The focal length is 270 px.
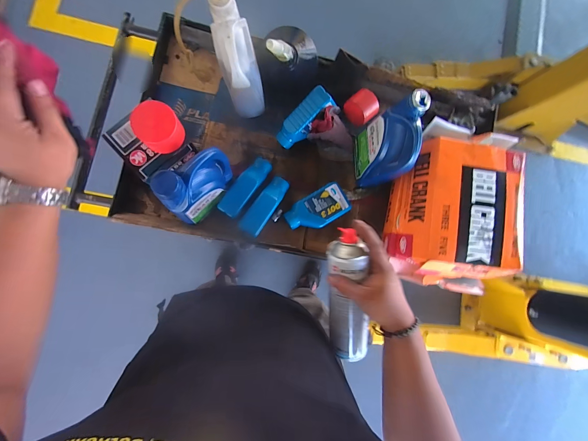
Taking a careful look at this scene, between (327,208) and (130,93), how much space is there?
0.497 meters

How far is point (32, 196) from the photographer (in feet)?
0.992

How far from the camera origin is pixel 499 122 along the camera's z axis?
66.25 inches

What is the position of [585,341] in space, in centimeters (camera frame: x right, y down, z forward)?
(87.1, 36.0, 81.1)

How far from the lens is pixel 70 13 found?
4.671 feet

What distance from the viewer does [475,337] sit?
1369 mm

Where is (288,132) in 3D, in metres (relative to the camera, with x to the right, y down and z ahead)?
(-0.012, -0.187, 0.579)

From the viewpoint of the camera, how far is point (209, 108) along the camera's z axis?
0.618 meters

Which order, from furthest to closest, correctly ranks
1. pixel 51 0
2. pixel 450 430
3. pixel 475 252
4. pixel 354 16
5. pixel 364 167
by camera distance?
pixel 354 16 → pixel 51 0 → pixel 364 167 → pixel 475 252 → pixel 450 430

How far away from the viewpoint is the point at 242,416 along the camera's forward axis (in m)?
0.475

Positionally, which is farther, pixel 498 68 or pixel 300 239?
pixel 498 68

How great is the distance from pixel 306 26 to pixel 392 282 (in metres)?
2.210

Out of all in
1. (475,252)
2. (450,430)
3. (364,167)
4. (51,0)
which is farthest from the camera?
(51,0)

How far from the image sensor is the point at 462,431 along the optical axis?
2085 millimetres

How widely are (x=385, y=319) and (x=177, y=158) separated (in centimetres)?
41.2

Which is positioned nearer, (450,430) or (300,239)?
(450,430)

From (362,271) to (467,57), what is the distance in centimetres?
198.2

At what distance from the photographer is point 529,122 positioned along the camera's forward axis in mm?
1537

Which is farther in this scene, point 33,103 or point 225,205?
point 225,205

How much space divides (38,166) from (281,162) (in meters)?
0.416

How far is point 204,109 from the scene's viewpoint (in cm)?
61.7

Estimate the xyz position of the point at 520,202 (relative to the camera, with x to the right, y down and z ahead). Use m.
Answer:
(0.431, -0.034, 0.518)

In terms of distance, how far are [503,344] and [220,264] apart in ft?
4.582
